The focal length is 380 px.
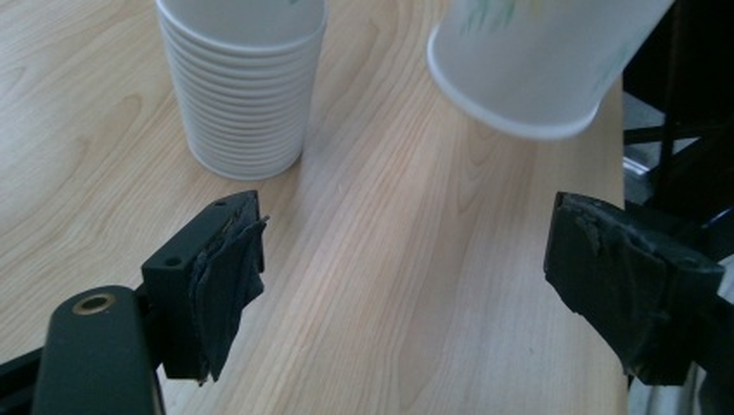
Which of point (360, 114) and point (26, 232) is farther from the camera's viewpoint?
point (360, 114)

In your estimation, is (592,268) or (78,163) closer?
(592,268)

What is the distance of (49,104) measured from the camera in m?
0.219

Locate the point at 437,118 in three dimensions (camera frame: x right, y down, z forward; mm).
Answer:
(55, -70, 294)

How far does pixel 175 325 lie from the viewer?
6.5 centimetres

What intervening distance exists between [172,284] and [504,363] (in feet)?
0.649

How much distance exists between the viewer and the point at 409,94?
30.0 centimetres

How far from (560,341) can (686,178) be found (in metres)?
0.299

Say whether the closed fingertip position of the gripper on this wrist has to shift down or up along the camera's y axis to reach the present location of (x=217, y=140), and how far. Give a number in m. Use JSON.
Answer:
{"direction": "up", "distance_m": 0.043}

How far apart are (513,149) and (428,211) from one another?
103 millimetres

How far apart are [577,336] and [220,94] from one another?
0.794 feet

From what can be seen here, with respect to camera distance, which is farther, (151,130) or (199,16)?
(151,130)

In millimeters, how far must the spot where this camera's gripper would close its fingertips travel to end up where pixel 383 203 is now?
129

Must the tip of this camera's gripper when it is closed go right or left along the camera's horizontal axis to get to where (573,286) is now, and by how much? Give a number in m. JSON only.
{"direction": "right", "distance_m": 0.040}

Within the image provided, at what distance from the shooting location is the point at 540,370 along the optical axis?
0.213 meters

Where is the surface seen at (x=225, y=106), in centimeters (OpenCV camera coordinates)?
(-6.6, -4.7, 17.4)

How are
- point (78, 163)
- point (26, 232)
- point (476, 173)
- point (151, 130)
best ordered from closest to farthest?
point (26, 232) < point (78, 163) < point (151, 130) < point (476, 173)

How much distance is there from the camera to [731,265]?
265 millimetres

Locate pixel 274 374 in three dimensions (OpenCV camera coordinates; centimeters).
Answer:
(-4.4, 8.0, 17.9)

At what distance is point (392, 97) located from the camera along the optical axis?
29.3 centimetres

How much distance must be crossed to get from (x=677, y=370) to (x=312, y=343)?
153 mm

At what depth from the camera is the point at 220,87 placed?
0.164m

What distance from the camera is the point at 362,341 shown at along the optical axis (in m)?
0.197

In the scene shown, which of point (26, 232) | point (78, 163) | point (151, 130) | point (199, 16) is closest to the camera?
point (199, 16)

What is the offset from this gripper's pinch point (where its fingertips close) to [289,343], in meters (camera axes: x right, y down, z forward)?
(-0.048, 0.060, 0.074)

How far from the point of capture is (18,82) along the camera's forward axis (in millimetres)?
222

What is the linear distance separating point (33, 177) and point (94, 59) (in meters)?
0.093
